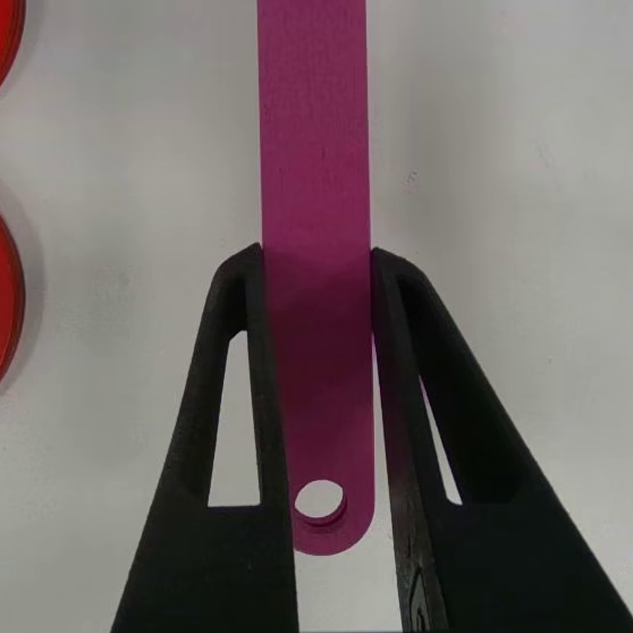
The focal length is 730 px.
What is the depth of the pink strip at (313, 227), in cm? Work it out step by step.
Real span ≈ 1.8 cm
Edge pixels: (263, 229), (369, 226)
Span in the image = √((369 − 263)² + (229 − 226)²) = 106 px
Depth = focal length × real span ÷ span in the image = 730 × 1.8 ÷ 106 = 12.4 cm
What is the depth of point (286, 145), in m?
0.123
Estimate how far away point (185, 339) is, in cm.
18.0
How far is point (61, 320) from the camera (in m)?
0.179
